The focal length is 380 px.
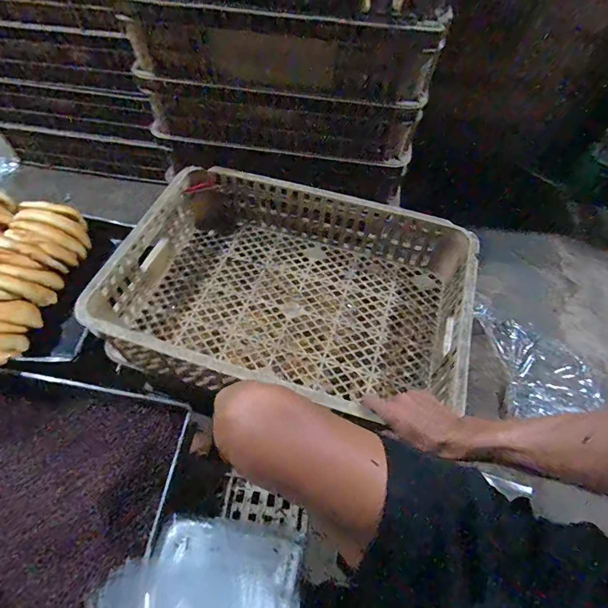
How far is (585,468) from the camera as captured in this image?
36.0cm

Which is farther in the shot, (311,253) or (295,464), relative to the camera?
(311,253)

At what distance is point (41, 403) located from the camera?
0.510 metres

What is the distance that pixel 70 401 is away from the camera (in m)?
0.514

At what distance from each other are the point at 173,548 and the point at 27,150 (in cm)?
125.0

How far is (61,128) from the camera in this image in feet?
3.544

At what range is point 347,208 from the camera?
0.777 m

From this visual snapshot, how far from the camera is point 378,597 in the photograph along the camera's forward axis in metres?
0.411

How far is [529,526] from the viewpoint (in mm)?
385

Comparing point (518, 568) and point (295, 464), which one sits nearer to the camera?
point (295, 464)

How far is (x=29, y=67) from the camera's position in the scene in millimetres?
964

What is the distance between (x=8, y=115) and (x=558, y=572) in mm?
1517

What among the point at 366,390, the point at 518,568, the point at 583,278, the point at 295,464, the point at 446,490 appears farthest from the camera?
the point at 583,278

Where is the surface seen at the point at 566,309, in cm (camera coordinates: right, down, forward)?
(68.0, 1.5, 97.6)

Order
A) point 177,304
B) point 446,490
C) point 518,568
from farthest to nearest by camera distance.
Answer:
point 177,304 → point 446,490 → point 518,568

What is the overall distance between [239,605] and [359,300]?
0.527m

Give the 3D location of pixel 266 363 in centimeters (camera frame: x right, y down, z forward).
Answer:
(-6.9, 11.0, 69.1)

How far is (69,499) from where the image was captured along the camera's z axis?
446 mm

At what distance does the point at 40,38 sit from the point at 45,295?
0.632m

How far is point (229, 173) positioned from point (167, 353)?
1.367 feet

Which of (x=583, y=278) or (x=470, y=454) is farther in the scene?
(x=583, y=278)

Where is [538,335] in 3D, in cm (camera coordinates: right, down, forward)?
(55.7, 7.6, 89.7)

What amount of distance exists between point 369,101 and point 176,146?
1.538ft
